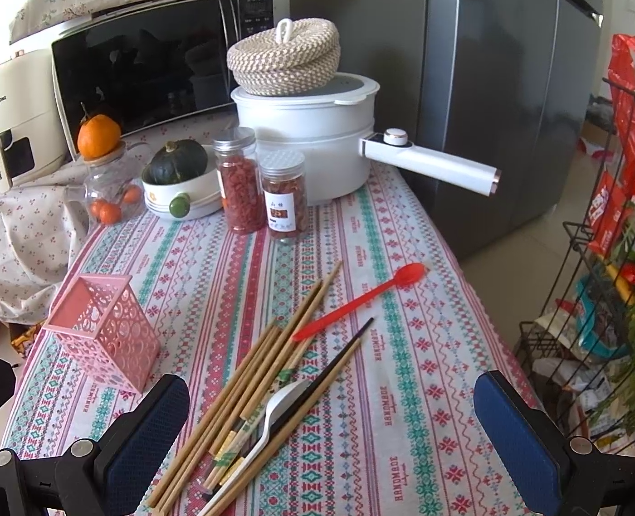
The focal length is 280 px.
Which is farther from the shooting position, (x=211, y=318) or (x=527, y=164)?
(x=527, y=164)

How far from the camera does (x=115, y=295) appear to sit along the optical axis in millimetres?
260

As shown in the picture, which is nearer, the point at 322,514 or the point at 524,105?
the point at 322,514

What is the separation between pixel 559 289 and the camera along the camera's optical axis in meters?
0.84

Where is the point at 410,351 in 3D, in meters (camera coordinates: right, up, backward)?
(0.096, -0.096, -0.326)

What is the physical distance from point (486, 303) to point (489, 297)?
0.03 metres

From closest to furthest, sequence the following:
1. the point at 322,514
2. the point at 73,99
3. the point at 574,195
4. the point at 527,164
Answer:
the point at 322,514, the point at 73,99, the point at 527,164, the point at 574,195

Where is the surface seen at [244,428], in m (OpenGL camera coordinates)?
(-0.066, -0.147, -0.259)

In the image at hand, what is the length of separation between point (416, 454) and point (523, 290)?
2.524 feet

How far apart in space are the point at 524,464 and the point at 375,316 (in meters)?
0.30

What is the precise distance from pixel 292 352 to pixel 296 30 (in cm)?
46.8

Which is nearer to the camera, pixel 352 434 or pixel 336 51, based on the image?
pixel 352 434

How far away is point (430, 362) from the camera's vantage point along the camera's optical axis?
12.31 inches

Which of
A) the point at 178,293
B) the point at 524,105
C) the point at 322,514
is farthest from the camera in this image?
the point at 524,105

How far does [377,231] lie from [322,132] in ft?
0.55

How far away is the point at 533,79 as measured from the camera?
2.038 ft

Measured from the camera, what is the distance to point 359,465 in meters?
0.24

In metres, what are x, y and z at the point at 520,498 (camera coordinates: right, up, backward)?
(0.166, -0.198, -0.183)

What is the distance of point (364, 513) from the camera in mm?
200

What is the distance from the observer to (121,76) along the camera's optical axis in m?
0.49

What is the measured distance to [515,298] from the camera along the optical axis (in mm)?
792

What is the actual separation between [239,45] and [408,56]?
0.33 m

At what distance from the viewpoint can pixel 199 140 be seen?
0.69 metres
